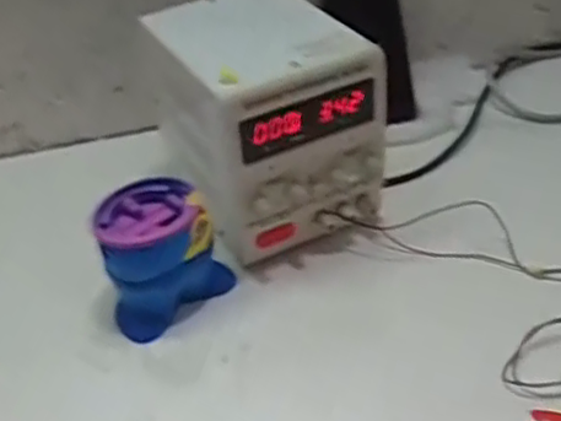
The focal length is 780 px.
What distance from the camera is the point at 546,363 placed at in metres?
0.51

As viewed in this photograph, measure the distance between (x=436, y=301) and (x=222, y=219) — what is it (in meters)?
0.18

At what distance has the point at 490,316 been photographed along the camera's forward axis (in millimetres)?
567

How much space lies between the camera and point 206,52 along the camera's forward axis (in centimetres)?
55.2

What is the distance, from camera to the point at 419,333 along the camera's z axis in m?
0.56

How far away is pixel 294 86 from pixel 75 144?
32.8 cm

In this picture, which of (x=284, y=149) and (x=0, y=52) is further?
(x=0, y=52)

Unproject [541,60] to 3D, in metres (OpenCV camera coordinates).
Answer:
(0.274, -0.157, 0.825)

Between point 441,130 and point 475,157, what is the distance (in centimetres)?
4.4

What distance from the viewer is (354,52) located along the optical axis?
549mm

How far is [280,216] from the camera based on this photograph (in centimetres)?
58.1

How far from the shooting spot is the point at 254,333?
55.4 centimetres

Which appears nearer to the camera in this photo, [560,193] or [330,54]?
[330,54]

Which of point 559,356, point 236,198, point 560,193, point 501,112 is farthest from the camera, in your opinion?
point 501,112

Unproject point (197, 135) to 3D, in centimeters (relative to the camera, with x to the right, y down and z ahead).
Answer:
(-6.4, -5.7, 59.7)

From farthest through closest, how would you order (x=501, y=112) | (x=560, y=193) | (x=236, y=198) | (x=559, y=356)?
(x=501, y=112)
(x=560, y=193)
(x=236, y=198)
(x=559, y=356)

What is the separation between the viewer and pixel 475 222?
0.60 metres

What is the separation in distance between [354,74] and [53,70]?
0.33 metres

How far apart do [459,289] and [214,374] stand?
19.0 centimetres

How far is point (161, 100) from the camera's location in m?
0.65

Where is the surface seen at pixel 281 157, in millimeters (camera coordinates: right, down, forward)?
(1, -38, 556)

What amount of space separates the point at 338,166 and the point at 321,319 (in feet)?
0.38

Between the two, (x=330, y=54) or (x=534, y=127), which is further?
(x=534, y=127)
